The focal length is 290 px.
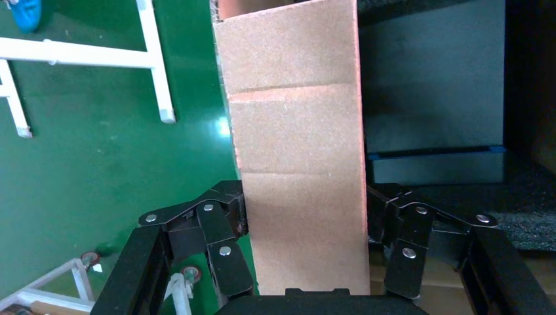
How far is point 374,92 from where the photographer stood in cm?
39.1

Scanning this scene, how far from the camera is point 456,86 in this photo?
0.361 m

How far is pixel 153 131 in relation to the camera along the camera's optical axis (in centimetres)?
140.6

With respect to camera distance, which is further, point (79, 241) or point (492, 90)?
point (79, 241)

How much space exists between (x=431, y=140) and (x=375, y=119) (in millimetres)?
78

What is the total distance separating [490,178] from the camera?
1.179 ft

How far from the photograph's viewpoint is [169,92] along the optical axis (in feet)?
4.314

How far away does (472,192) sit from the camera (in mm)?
349

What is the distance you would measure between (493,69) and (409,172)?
0.158 metres

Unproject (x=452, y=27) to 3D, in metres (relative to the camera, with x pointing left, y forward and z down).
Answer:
(-0.213, 0.347, -0.163)

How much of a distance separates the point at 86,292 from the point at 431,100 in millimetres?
2024

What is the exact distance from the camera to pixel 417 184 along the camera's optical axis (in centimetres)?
38.6

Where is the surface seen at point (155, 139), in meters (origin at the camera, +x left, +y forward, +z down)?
(0.613, 1.417, -0.107)

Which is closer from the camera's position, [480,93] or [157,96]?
[480,93]

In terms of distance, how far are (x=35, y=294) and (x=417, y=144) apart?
1.715m

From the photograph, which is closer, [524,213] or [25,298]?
[524,213]

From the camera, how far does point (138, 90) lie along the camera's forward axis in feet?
4.465
